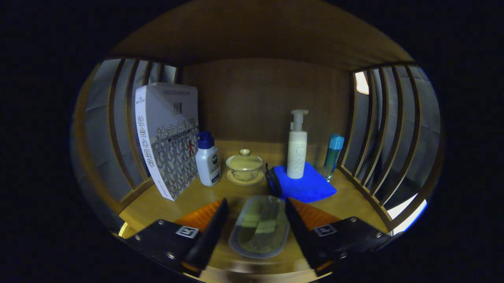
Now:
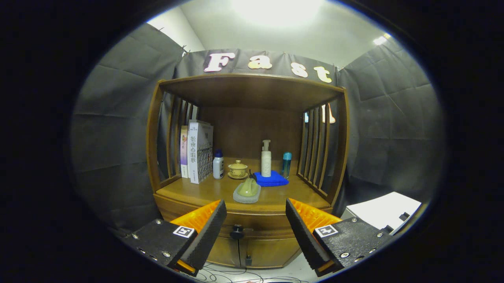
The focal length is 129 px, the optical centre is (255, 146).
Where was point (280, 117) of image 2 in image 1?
[318, 73]
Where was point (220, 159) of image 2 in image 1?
[209, 152]
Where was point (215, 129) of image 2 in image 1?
[202, 94]
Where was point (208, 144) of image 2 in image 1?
[188, 123]
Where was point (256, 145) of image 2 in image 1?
[279, 119]
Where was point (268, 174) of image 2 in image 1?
[300, 174]
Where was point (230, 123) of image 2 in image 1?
[230, 82]
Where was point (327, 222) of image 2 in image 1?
on the gripper
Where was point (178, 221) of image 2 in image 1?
on the gripper
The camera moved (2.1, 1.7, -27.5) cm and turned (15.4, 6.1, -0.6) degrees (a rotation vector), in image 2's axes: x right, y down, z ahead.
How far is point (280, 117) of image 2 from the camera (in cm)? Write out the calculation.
In image 1: (318, 73)
Lens distortion: too large to triangulate
Depth: about 61.4 cm
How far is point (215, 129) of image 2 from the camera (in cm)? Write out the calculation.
In image 1: (202, 94)
Lens distortion: too large to triangulate
Depth: about 61.2 cm
